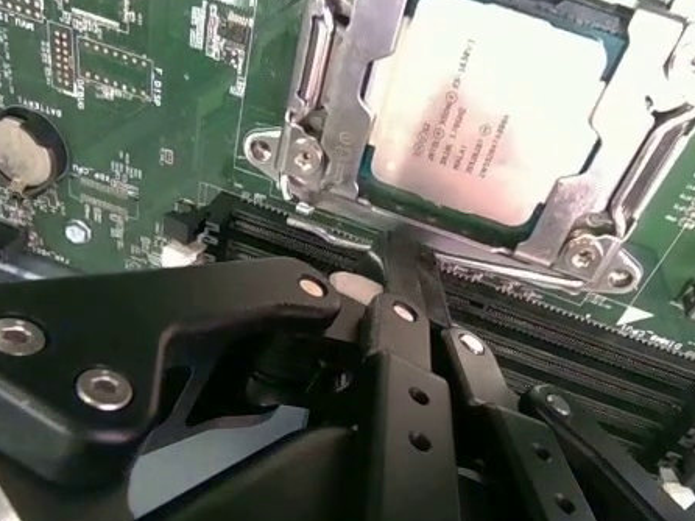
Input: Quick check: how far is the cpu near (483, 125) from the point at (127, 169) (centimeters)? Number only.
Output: 9.9
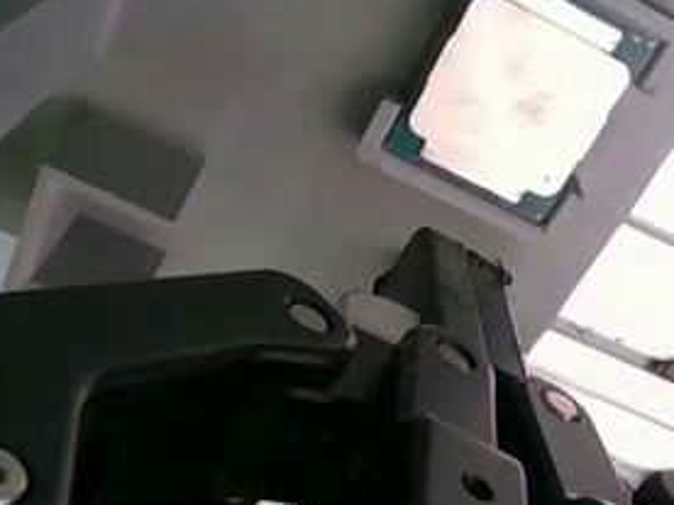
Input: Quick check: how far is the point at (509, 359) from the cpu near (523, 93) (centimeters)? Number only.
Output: 11.4
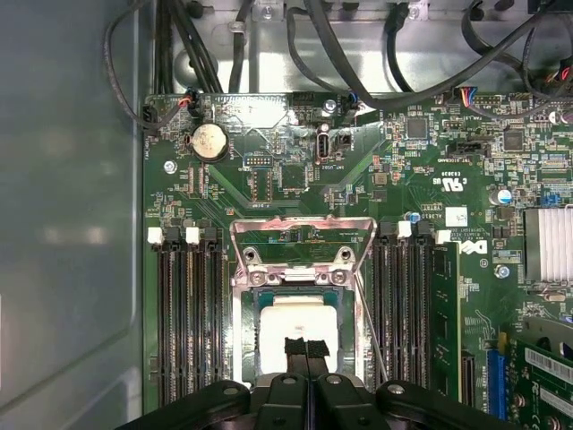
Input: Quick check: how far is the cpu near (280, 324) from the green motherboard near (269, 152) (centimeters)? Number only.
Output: 10.0
